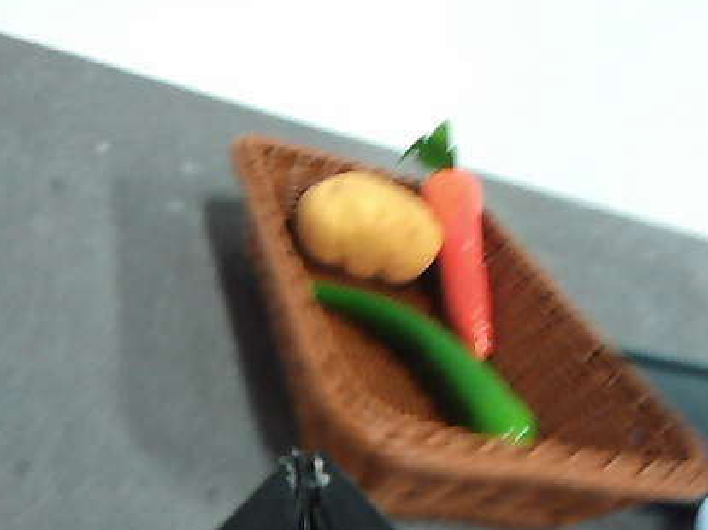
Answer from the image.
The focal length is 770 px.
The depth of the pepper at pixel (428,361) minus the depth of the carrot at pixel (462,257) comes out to -0.086 m.
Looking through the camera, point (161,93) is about 0.702 m away.
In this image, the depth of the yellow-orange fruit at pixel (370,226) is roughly 0.459 m.
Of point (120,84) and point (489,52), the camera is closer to point (120,84).
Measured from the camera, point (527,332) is 0.459 m away.
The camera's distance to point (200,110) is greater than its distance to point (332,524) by 0.601 m.
